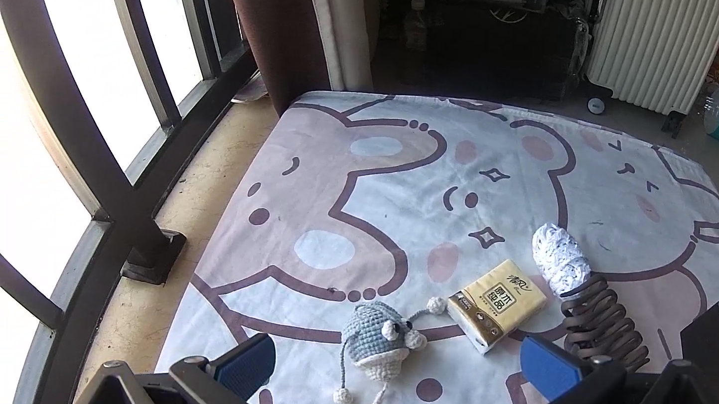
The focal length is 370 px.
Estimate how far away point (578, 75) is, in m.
0.780
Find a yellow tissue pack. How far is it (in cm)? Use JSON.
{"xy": [488, 308], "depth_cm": 30.4}
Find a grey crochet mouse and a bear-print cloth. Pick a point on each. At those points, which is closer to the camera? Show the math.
Grey crochet mouse: pixel (377, 339), depth ~ 27.1 cm
Bear-print cloth: pixel (394, 200), depth ~ 41.1 cm
Comparison: 27.1 < 41.1
Answer: grey crochet mouse
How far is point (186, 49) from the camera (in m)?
0.440
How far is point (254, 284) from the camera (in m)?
0.353
